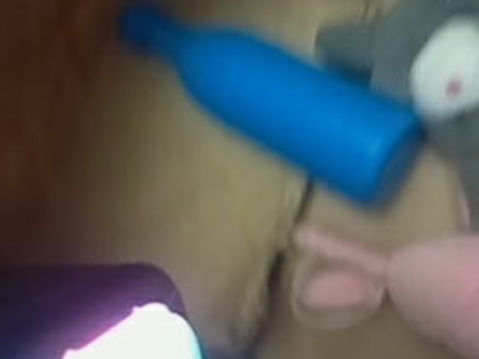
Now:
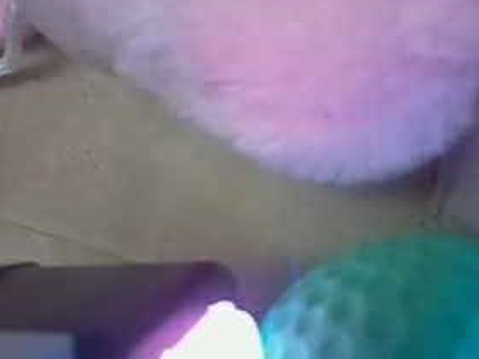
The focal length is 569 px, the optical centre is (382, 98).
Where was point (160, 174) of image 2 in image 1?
out of view
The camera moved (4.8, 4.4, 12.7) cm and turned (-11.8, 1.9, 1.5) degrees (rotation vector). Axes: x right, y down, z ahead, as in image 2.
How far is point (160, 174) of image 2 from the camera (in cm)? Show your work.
Match in image 1: out of view, so can't triangulate
Depth by eye: about 9.9 cm
